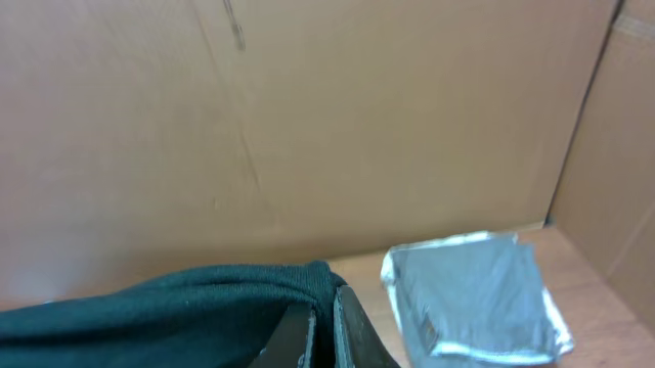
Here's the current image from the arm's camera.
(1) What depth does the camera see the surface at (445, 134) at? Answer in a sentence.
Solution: In this image, the depth of the surface at (445, 134) is roughly 0.650m.
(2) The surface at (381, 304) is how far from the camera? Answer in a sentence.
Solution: The estimated depth of the surface at (381, 304) from the camera is 0.724m.
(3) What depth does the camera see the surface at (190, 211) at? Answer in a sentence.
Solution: Relative to the camera, the surface at (190, 211) sits at a depth of 0.701m.
